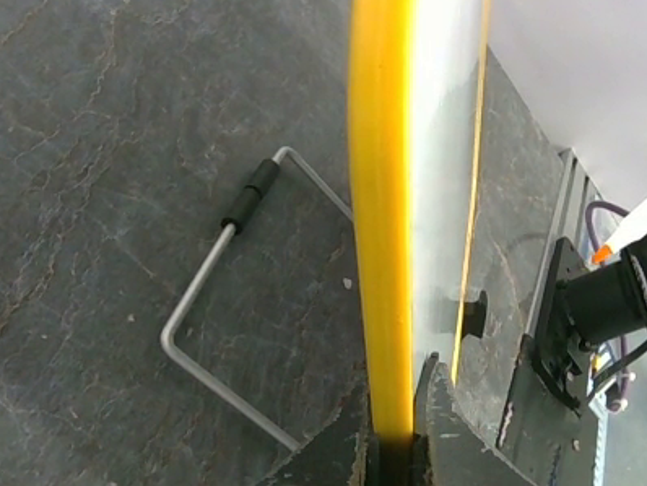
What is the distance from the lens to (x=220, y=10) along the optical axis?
383 mm

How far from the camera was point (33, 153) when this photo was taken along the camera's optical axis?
0.260 meters

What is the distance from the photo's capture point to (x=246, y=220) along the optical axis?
31.9 centimetres

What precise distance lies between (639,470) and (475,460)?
56.3cm

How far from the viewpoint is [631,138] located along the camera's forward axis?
754 millimetres

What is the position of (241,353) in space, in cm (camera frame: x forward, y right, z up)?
(28.6, -3.6, -4.9)

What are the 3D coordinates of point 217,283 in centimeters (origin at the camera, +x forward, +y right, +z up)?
(29.4, -4.7, -1.9)

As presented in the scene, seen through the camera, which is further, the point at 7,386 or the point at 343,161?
the point at 343,161

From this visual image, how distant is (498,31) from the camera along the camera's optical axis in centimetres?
74.2

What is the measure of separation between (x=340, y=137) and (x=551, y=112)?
0.453 m

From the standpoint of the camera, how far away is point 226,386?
10.71 inches

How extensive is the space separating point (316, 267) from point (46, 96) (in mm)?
146

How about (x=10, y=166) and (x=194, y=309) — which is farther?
(x=194, y=309)

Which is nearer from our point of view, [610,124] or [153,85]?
[153,85]

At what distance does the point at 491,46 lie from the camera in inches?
29.62

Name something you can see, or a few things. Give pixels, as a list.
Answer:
- bent metal wire (191, 295)

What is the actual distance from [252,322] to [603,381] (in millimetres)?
381

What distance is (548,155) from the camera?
72.0 cm
